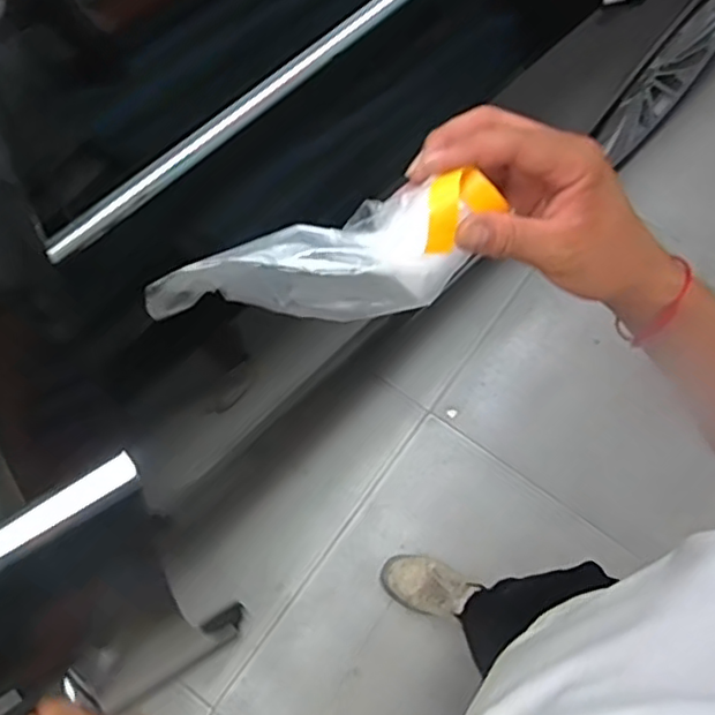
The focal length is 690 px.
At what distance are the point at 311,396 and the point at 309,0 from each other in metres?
1.15

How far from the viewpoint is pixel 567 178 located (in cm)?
36.2

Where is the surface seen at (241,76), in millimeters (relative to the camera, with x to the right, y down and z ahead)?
(-340, -823, 2029)

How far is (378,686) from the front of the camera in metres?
1.47

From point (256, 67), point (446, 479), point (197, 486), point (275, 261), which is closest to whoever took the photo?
point (275, 261)

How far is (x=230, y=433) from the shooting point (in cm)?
150.1

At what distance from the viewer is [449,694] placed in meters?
1.48

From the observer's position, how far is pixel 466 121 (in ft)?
1.23

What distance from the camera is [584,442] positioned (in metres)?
1.64

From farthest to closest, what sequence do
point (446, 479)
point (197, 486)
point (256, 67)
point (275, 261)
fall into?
point (256, 67) → point (446, 479) → point (197, 486) → point (275, 261)

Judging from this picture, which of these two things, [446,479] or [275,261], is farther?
[446,479]

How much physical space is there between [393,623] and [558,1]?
143.8 cm

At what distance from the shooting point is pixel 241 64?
201.0 cm

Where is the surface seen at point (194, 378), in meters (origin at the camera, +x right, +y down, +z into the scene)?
(-0.346, 0.045, 1.469)

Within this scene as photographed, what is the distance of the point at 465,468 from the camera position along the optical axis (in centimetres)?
160.7

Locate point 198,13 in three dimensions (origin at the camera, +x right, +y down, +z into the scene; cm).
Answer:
(-46.1, -100.2, 201.4)

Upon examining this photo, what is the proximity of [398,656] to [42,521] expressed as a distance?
43.50 inches

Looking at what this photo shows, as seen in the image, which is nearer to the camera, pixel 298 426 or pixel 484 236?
pixel 484 236

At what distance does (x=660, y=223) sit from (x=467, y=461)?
2.556ft

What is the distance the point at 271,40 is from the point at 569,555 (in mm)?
1591

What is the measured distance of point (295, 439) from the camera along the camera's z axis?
5.102ft

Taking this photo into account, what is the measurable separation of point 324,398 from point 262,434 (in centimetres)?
16.5

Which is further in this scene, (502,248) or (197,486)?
(197,486)
